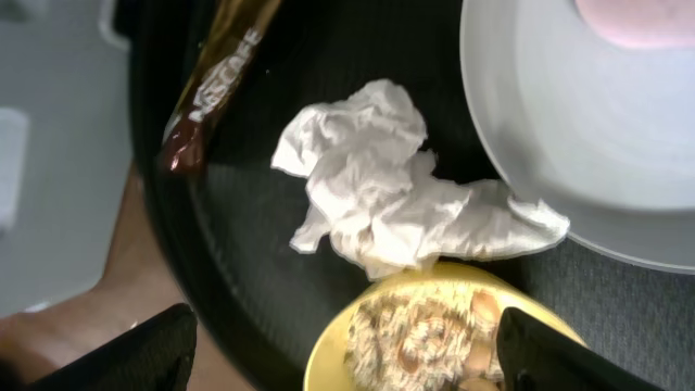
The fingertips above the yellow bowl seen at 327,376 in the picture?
yes
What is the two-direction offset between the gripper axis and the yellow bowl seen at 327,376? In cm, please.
0.9 centimetres left / 8.8 centimetres down
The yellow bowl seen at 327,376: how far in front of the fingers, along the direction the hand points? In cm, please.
~5.3 centimetres
